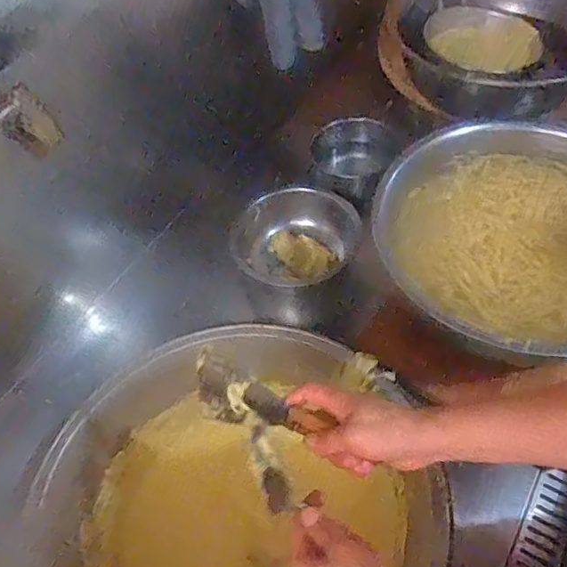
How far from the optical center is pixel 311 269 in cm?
88.1

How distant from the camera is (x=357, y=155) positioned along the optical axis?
3.225 feet

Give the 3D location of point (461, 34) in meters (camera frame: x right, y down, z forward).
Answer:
(0.356, -0.488, 1.023)

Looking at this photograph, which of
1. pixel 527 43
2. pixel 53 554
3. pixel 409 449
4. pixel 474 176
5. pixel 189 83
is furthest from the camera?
pixel 527 43

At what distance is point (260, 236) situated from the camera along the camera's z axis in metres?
0.90

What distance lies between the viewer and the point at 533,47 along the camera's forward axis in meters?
1.01

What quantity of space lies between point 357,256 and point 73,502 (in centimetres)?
56.3

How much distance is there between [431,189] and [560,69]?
569 mm

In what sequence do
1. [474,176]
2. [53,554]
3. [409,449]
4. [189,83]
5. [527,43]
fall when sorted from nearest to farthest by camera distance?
[409,449], [53,554], [474,176], [189,83], [527,43]

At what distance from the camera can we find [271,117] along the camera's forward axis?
0.95 m

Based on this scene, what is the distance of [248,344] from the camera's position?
77.1cm

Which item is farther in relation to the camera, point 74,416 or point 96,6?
point 96,6

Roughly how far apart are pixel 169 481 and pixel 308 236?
0.46m

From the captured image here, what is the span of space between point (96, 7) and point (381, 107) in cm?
53.5

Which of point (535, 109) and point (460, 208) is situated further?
point (535, 109)

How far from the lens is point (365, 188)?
0.87 m

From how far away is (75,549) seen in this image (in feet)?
2.23

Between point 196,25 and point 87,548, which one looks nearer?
point 87,548

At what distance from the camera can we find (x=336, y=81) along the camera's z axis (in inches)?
39.87

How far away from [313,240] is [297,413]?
0.46 m

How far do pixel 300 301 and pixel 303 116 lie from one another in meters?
0.34

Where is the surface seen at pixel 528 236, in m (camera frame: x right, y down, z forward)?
(0.358, -0.066, 0.720)

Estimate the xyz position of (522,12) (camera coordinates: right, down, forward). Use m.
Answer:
(0.480, -0.533, 1.025)
